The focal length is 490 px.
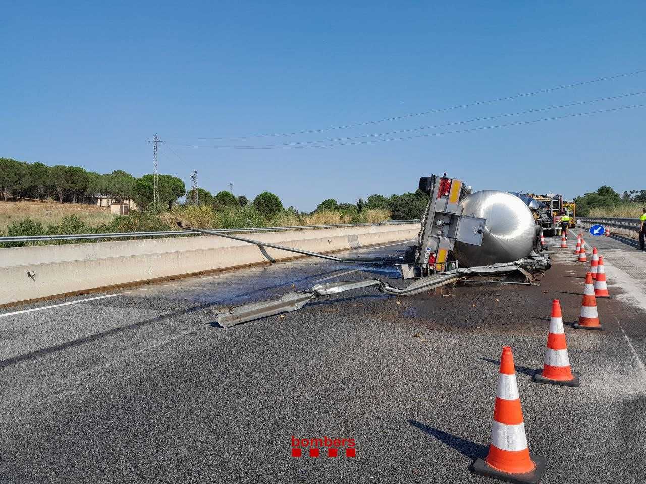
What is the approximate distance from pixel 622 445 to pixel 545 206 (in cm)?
3063

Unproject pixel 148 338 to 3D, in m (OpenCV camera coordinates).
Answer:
(-2.39, 1.32, 6.73)

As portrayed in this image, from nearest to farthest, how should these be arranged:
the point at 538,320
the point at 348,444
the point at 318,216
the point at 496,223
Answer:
the point at 348,444 < the point at 538,320 < the point at 496,223 < the point at 318,216

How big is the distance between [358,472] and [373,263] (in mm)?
13150

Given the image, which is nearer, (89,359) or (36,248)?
(89,359)

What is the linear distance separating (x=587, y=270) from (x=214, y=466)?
13957 mm

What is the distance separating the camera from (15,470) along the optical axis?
10.8 ft

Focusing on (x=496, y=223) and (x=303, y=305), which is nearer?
(x=303, y=305)

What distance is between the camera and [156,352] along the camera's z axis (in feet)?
19.8

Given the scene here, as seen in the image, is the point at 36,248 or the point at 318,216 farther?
the point at 318,216

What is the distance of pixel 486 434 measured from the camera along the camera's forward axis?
377 centimetres

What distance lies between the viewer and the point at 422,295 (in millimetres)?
10477

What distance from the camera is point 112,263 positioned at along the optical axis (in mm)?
11766

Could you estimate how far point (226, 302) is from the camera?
380 inches

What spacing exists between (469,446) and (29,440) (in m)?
3.30

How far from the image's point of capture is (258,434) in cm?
378

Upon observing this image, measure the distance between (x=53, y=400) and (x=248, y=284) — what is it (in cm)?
782

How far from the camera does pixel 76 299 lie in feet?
32.7

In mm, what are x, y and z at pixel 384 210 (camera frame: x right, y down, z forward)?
(6826, -3482, 54219)

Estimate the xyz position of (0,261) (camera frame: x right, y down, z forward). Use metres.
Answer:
(-8.80, 0.54, 13.41)

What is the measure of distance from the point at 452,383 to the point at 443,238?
6535 mm

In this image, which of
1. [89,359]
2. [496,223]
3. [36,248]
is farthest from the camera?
[36,248]

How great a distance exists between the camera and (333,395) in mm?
4570
